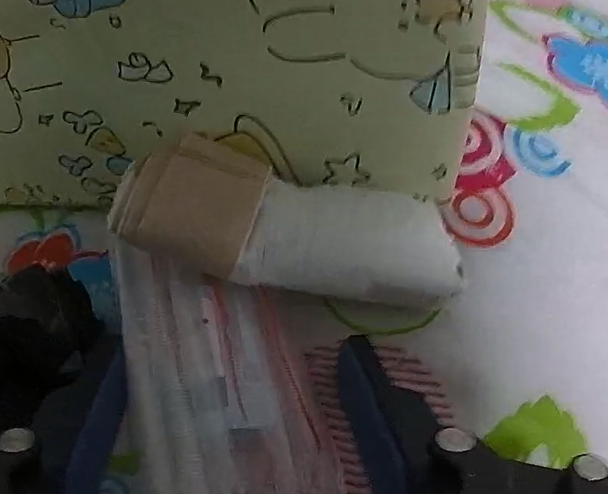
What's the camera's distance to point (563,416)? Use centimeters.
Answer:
Approx. 11.5 centimeters
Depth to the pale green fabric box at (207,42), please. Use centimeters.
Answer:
Approx. 10.8 centimeters
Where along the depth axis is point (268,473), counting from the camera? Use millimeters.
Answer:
Approx. 101 millimeters
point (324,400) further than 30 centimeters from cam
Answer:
No
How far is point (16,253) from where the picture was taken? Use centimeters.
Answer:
Approx. 15.7 centimeters
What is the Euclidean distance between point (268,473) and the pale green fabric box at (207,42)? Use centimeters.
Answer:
Approx. 10.3 centimeters
